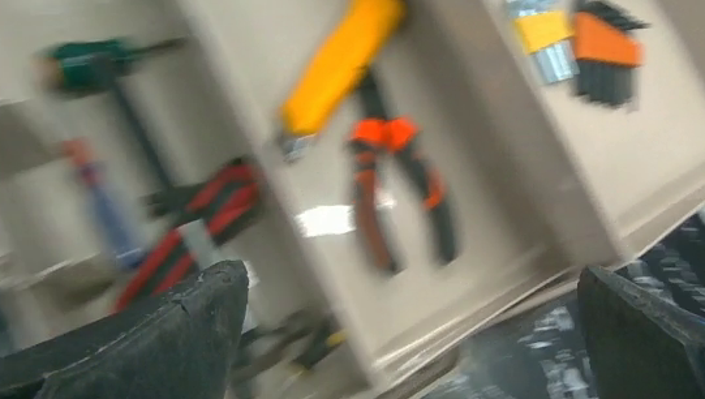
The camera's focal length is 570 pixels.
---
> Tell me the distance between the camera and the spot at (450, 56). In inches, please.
Looks like 15.3 in.
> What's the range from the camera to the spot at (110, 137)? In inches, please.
Depth: 17.8 in.
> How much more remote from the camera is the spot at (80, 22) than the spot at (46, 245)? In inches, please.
The spot at (80, 22) is farther by 2.9 in.
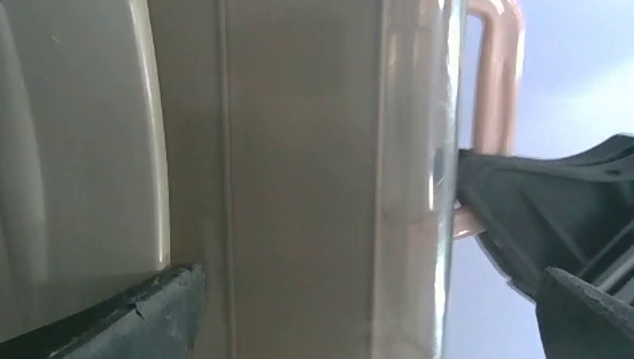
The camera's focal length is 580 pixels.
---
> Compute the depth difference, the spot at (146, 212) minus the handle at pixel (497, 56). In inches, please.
Approximately -4.5 in.
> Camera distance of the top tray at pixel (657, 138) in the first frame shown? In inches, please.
Depth: 13.4 in.
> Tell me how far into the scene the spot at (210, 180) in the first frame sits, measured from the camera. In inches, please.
17.3 in, roughly.
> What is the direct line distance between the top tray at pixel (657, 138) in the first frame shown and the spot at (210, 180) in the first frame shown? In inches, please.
Roughly 12.5 in in a straight line.
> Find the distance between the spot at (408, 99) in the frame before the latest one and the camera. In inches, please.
The camera is 14.7 in from the spot at (408, 99) in the frame before the latest one.
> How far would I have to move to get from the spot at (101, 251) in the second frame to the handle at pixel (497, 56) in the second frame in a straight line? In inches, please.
About 7.4 in.
